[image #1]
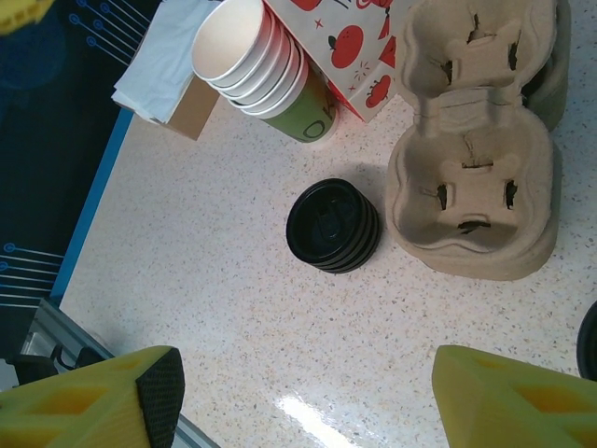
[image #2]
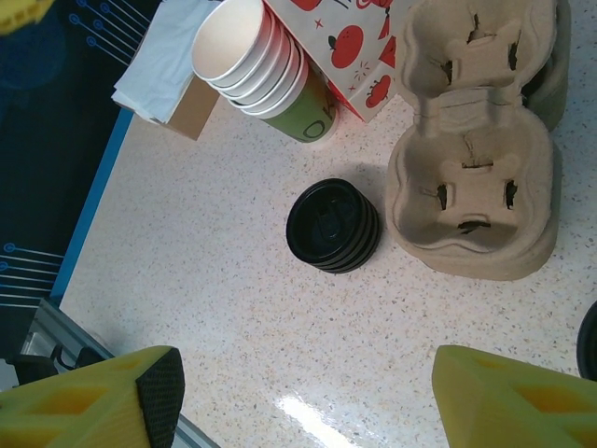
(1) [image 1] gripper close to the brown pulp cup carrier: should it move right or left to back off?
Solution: left
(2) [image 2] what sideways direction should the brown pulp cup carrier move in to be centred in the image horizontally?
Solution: left
